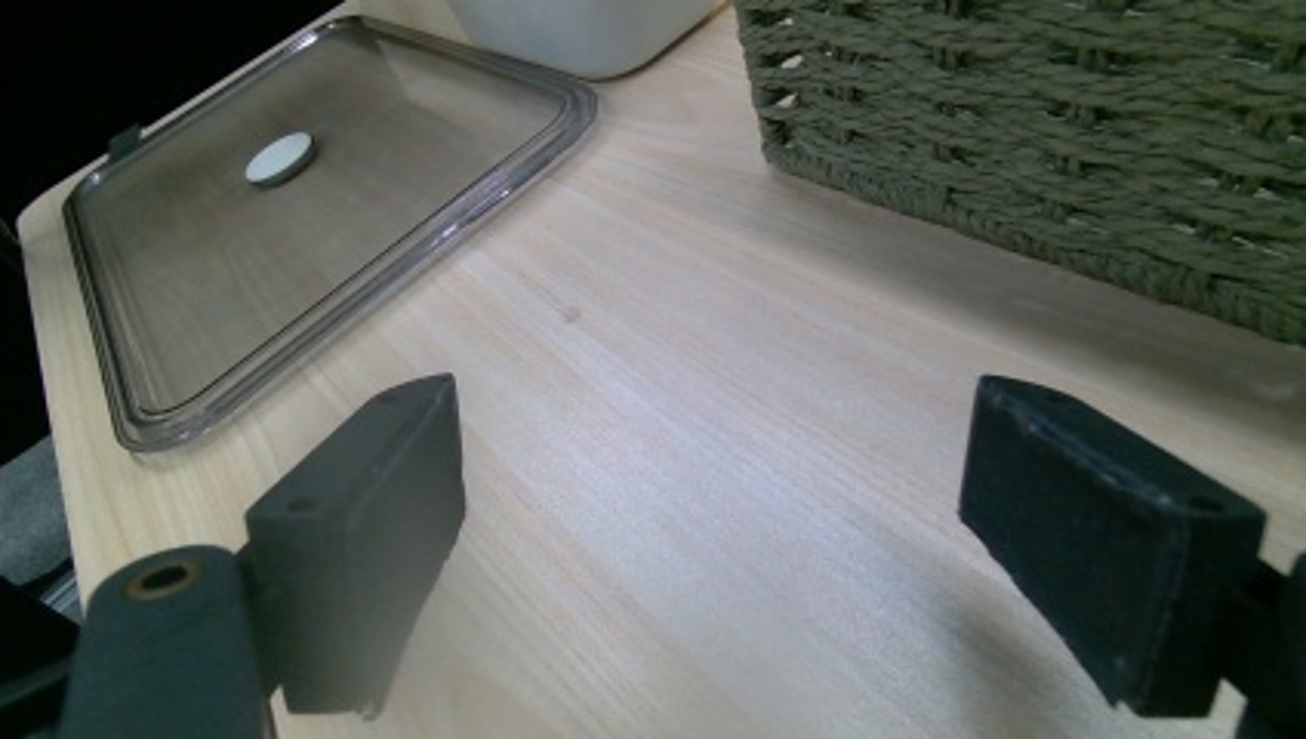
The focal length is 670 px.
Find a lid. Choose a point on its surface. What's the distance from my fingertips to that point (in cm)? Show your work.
Where the fingertips would meet: pixel (704, 406), depth ≈ 11.2 cm
Lid: pixel (266, 214), depth ≈ 29.6 cm
Ahead = object depth - fingertip depth = 29.6 - 11.2 = 18.4 cm
Right of the fingertips ≈ -18.0 cm
Down from the fingertips ≈ -7.5 cm
Straight-line distance = √(ahead² + right² + down²) = √(18.4² + (-18.0)² + (-7.5)²) = 26.8 cm
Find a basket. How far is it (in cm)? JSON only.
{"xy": [1073, 127], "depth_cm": 12.8}
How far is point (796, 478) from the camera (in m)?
0.14
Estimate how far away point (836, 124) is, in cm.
17.6
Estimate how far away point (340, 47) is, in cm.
40.6
